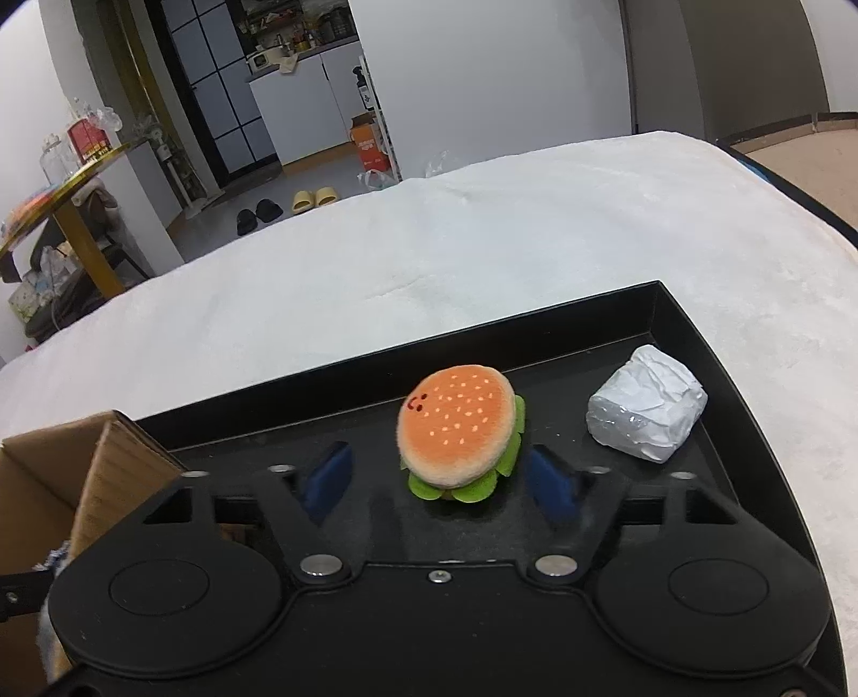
Prompt: check: width of the little burger toy < 10 centimeters? Return a boolean.
Response: True

Prompt: how far the little burger toy at (461,429) from the black tray at (692,333)
Response: 11.0 centimeters.

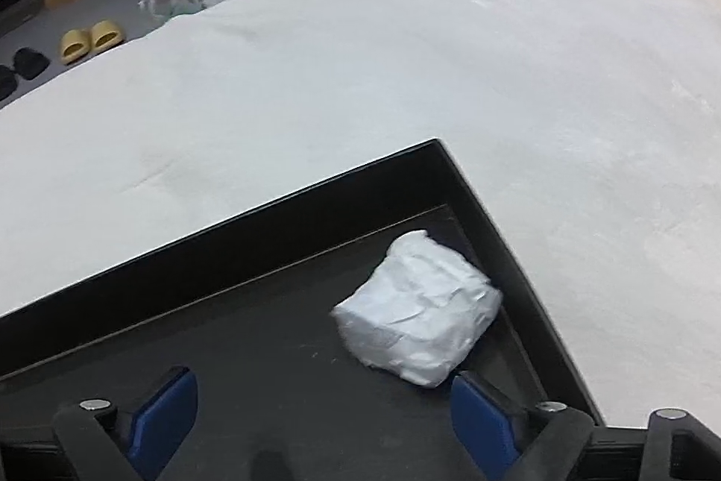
Prompt: check: width of the white crumpled soft block < 10 centimeters? Return a boolean.
Response: True

Prompt: how far the white crumpled soft block at (419,312) from the black tray at (277,349)
Response: 6.3 centimeters.

